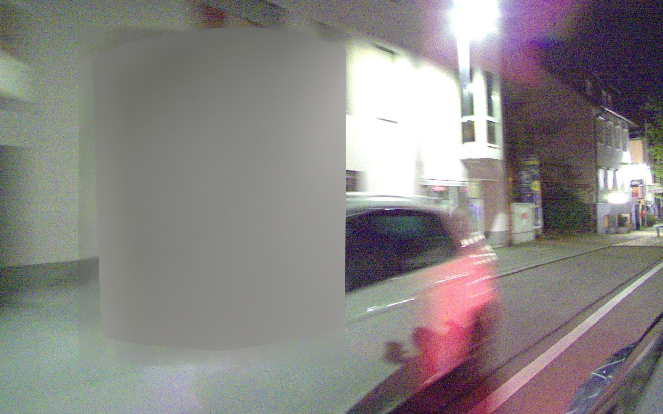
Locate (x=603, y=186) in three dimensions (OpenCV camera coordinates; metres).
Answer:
(16.47, -0.93, 20.43)

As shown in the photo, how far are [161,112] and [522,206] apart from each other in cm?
1364

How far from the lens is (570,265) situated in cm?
890

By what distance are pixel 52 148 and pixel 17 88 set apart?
0.84 m

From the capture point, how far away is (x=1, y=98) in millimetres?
4517

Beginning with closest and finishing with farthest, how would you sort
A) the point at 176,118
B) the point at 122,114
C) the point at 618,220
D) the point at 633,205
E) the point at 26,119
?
1. the point at 26,119
2. the point at 122,114
3. the point at 176,118
4. the point at 618,220
5. the point at 633,205

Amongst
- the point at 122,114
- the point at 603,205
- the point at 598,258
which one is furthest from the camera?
the point at 603,205

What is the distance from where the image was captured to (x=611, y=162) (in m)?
21.7

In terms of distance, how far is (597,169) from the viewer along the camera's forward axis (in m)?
19.9

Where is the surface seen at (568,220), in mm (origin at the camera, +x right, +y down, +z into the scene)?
(13027, 910, 18491)

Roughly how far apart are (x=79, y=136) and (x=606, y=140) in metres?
26.7

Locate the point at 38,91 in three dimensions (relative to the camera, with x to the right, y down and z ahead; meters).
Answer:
(-4.00, -1.49, 4.75)

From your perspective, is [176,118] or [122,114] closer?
[122,114]

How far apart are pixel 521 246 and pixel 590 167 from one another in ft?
39.3

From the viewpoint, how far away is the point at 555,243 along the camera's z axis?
13618 millimetres

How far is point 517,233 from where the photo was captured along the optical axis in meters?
13.7

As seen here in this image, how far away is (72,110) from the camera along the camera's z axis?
498cm

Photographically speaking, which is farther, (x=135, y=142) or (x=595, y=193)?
(x=595, y=193)

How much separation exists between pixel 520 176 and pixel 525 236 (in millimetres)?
4337

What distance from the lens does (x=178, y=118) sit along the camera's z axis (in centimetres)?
586

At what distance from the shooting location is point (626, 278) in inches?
285

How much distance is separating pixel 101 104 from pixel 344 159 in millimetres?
4828
